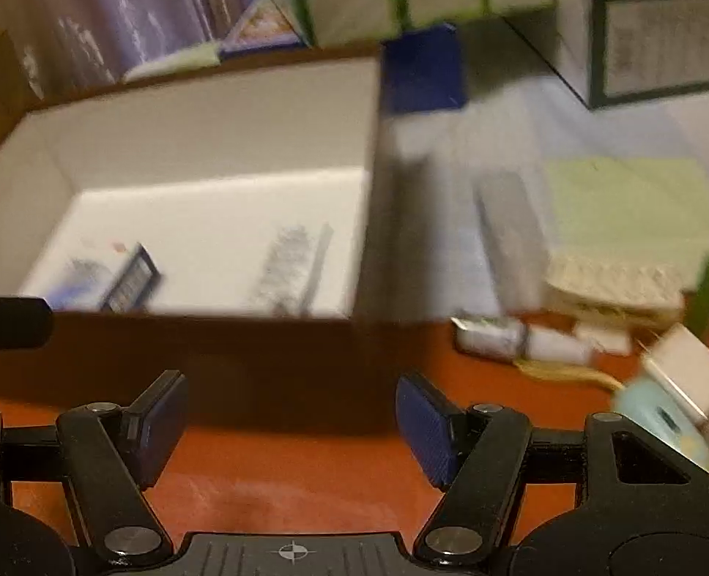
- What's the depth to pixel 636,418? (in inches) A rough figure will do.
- 10 inches
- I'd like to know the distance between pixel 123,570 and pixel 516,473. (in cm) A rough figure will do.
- 6 centimeters
